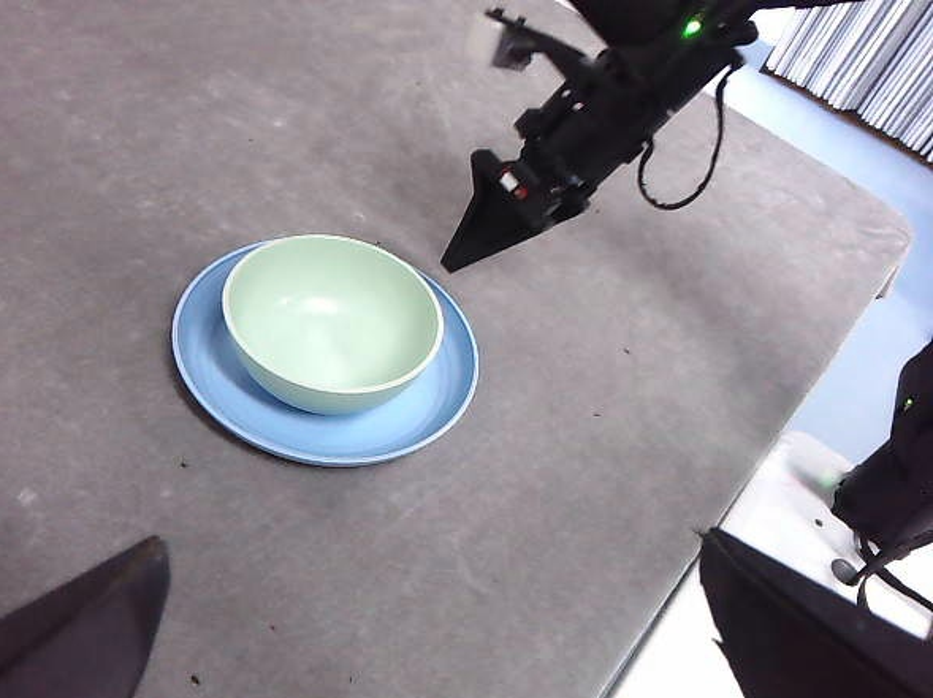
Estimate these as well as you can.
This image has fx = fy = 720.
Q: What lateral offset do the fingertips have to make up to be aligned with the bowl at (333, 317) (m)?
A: Left 0.076 m.
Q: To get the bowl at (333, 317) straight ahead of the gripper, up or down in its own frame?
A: Down.
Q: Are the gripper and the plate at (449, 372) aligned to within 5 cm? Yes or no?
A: No.
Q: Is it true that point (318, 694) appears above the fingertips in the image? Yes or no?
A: No.
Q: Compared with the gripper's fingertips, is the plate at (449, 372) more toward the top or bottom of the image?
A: Top.
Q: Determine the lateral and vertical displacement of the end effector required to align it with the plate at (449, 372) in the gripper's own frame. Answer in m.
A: Right 0.007 m / down 0.099 m.
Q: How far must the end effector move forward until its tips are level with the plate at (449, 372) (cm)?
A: 36.7 cm.
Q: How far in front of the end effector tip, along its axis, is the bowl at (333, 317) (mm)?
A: 391 mm.
